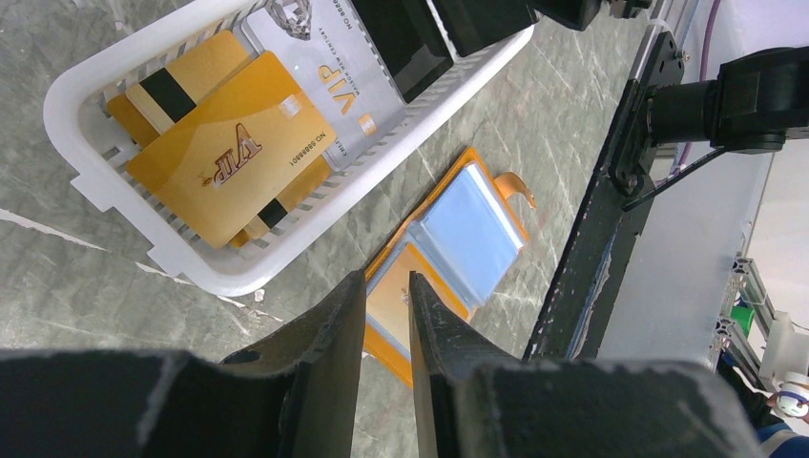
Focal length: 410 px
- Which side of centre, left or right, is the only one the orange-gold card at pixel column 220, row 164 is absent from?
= right
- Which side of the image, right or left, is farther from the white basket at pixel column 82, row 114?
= right
